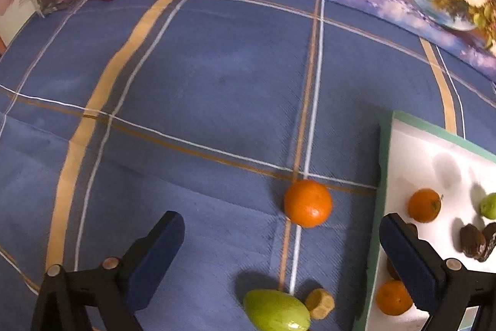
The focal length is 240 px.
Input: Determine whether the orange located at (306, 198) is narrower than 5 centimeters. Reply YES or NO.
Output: YES.
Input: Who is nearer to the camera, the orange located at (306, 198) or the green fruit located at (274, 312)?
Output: Weighing the orange located at (306, 198) against the green fruit located at (274, 312) for camera distance, the nearer is the green fruit.
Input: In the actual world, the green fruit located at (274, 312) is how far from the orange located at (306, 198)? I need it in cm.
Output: From the green fruit located at (274, 312) to the orange located at (306, 198) it is 8.7 centimeters.
